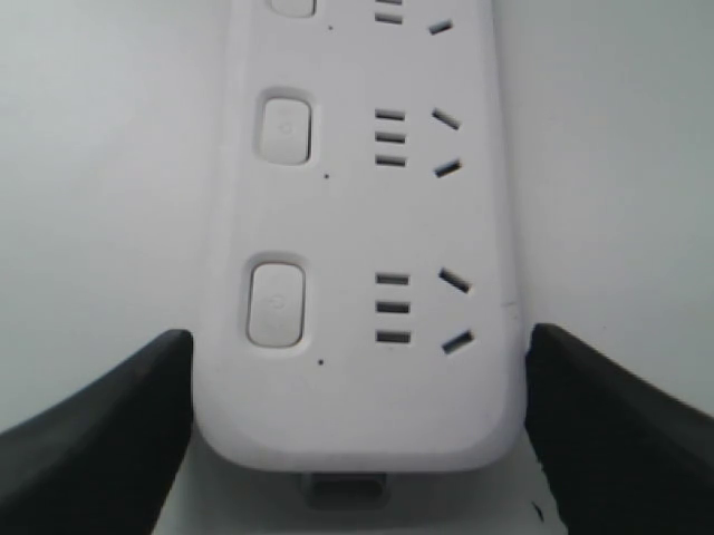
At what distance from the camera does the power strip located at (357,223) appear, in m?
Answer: 0.125m
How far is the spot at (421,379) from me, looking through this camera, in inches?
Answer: 4.5in
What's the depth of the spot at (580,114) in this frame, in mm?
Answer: 181mm
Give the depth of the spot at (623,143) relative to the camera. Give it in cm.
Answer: 18.0cm
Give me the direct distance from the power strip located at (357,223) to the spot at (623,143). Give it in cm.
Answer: 10.6cm
